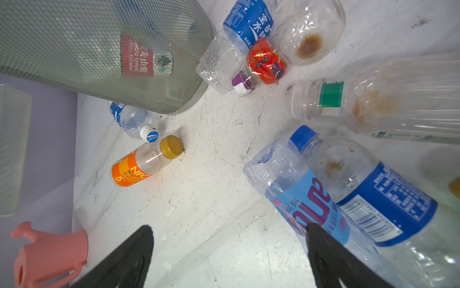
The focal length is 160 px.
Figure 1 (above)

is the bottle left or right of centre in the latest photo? Left.
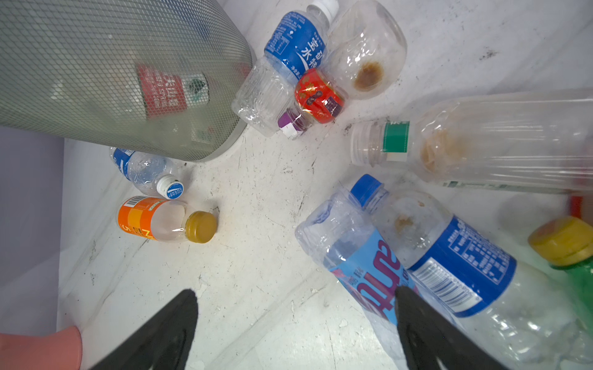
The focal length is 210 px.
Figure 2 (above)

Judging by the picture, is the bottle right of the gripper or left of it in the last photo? Left.
